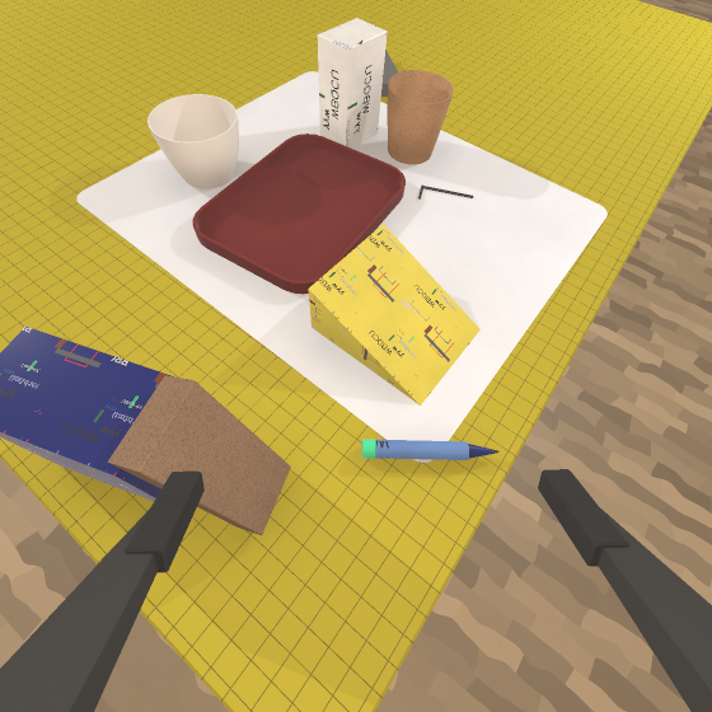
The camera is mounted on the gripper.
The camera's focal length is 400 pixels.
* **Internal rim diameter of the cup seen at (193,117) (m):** 0.081 metres
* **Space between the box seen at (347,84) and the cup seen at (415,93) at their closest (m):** 0.015 metres
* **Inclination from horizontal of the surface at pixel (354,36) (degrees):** 0 deg
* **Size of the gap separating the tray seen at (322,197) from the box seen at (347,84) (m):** 0.007 metres
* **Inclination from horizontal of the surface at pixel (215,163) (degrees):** 76 deg
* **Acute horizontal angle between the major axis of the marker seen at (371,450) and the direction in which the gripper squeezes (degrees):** 1 deg
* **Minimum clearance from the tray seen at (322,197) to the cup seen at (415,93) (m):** 0.028 metres
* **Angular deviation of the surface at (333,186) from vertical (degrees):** 90 deg
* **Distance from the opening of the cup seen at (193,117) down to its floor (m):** 0.051 metres
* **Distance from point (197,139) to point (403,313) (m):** 0.315 metres
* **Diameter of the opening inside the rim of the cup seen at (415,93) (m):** 0.066 metres
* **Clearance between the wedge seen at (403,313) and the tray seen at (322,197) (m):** 0.021 metres
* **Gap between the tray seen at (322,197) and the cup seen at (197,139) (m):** 0.013 metres
